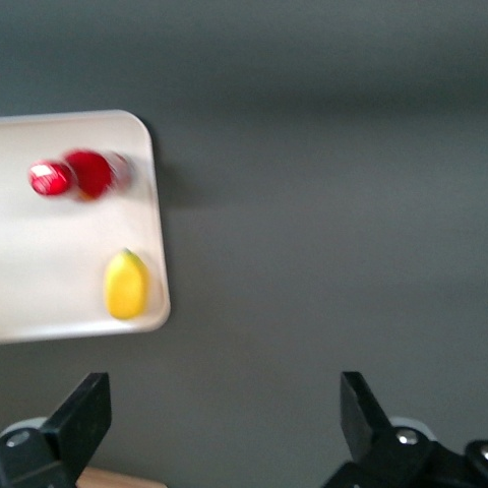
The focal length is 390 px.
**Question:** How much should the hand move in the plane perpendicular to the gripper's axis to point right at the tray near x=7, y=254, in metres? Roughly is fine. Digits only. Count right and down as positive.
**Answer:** -0.28, 0.00

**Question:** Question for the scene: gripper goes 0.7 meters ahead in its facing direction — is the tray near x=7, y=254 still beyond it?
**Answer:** Nope

